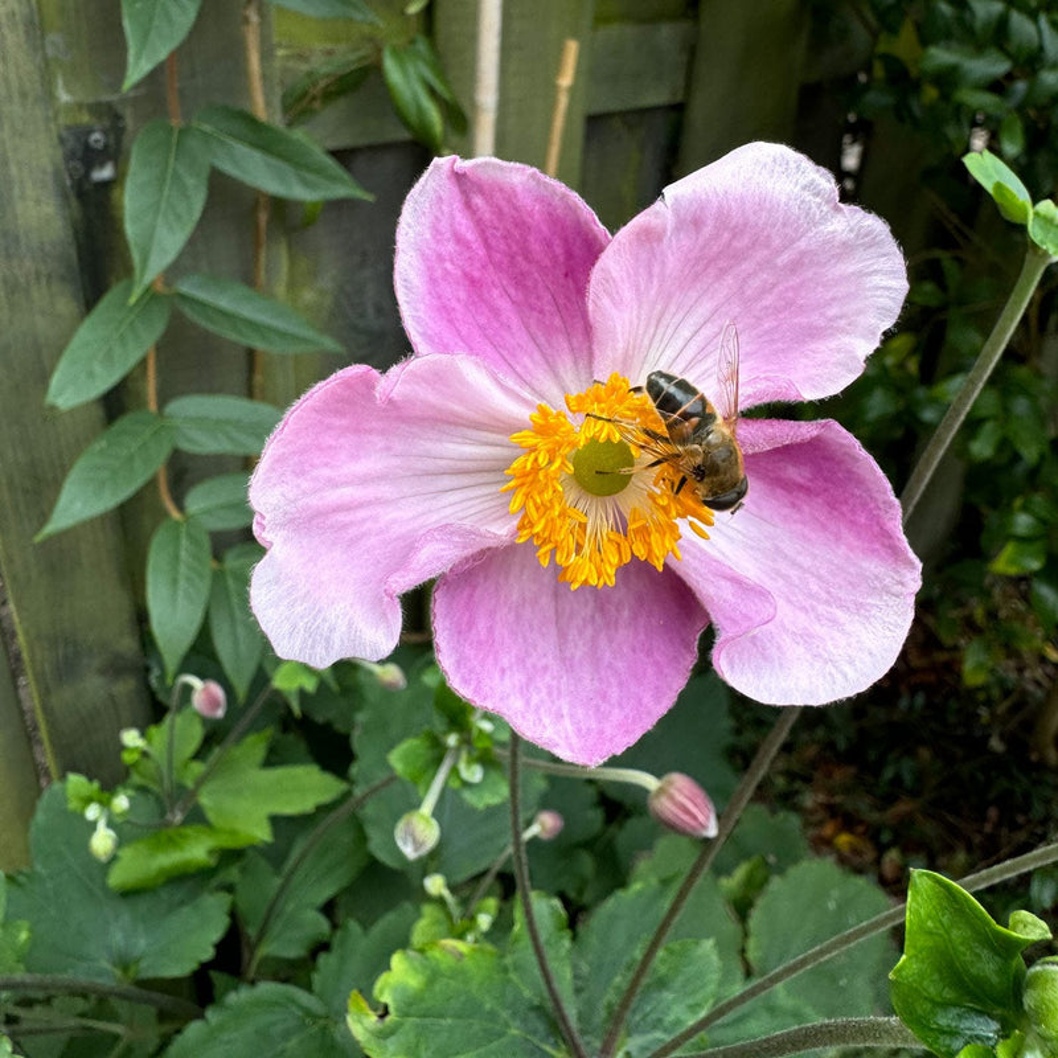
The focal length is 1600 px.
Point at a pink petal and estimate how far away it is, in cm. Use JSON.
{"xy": [749, 281], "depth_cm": 16.5}
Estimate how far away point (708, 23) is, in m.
0.313
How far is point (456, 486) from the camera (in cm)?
17.5
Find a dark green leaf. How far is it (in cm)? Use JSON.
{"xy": [103, 910], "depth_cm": 25.0}
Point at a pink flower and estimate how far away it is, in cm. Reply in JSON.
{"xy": [578, 520], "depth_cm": 17.3}
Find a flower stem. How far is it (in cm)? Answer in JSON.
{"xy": [975, 377], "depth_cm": 15.9}
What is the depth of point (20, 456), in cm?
24.6
